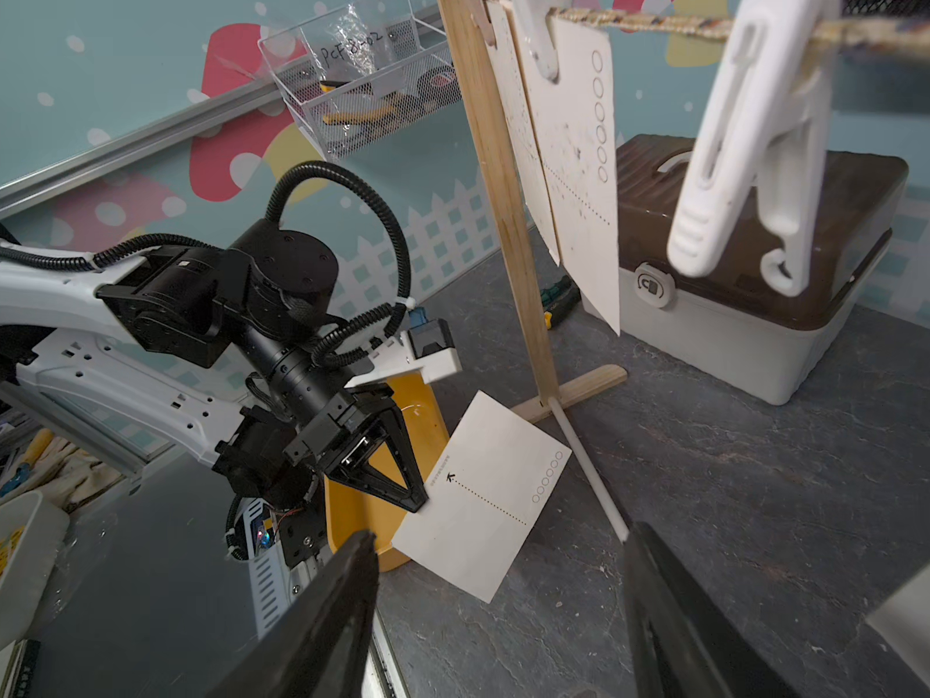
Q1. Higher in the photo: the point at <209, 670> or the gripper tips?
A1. the gripper tips

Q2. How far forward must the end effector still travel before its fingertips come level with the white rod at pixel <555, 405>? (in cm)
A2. 38 cm

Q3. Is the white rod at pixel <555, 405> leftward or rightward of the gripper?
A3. right

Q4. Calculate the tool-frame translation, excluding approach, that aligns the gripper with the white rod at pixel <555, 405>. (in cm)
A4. right: 8 cm / down: 23 cm

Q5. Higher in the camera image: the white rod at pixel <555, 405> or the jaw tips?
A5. the white rod at pixel <555, 405>

